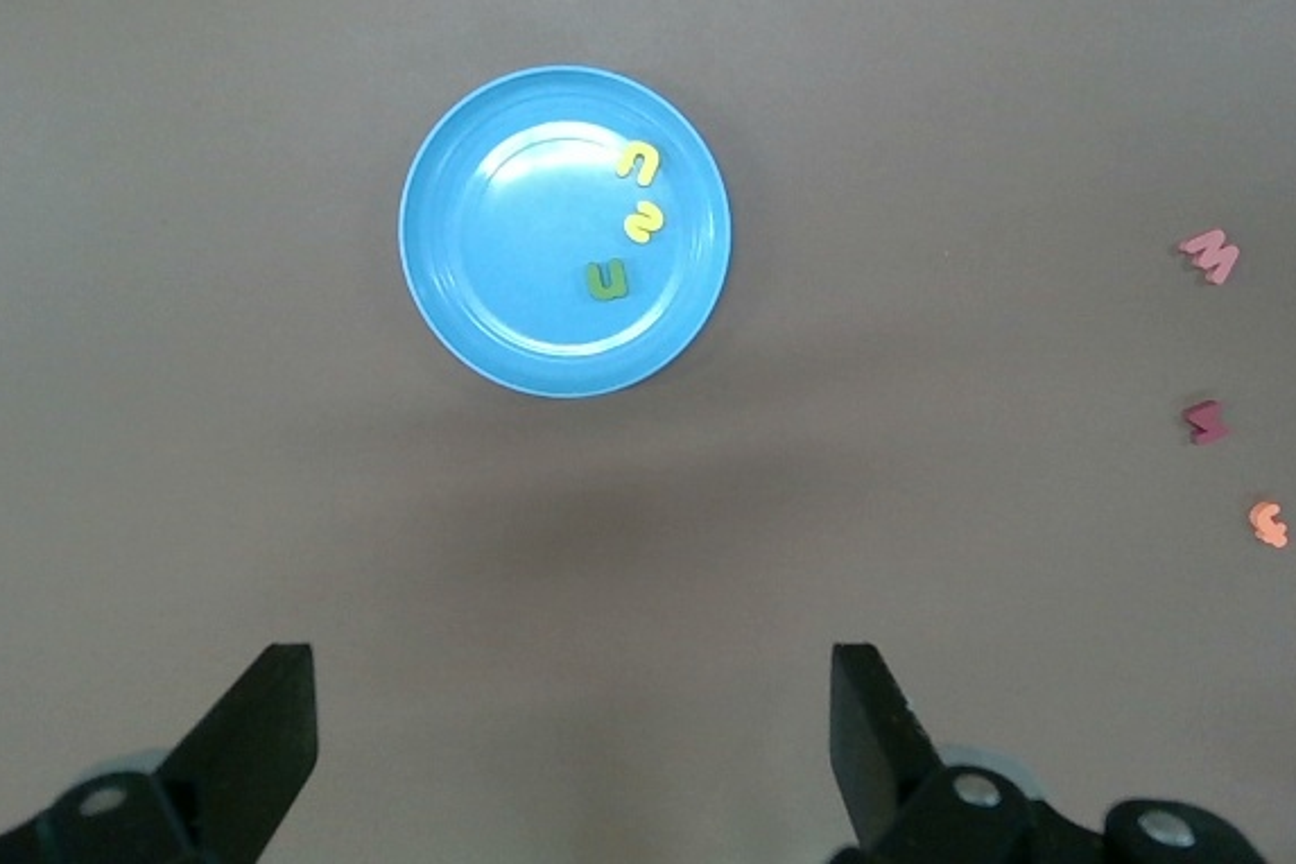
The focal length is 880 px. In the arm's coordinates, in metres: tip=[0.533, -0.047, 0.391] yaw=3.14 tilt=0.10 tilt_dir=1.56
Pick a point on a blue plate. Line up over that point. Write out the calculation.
Blue plate: pixel (566, 209)
Spot straight below the gripper: (615, 312)
Gap right in the picture ≈ -0.028 m
Gap up in the picture ≈ 0.064 m
Picture right, in the arm's axes = (cos(yaw), sin(yaw)) = (cos(3.14), sin(3.14)) = (-1.000, 0.002)
Picture up, in the arm's axes = (-sin(yaw), cos(yaw)) = (-0.002, -1.000)
Move = gap right × picture right + gap up × picture up = -0.028 × (-1.000, 0.002) + 0.064 × (-0.002, -1.000) = (0.028, -0.064) m
New position = tip + move = (0.533, -0.047) + (0.028, -0.064) = (0.561, -0.111) m
Length of the move = √(0.028² + (-0.064)²) = 0.070 m
Lined up to begin with (within 0.02 m)? 0.070 ≥ 0.02, so no
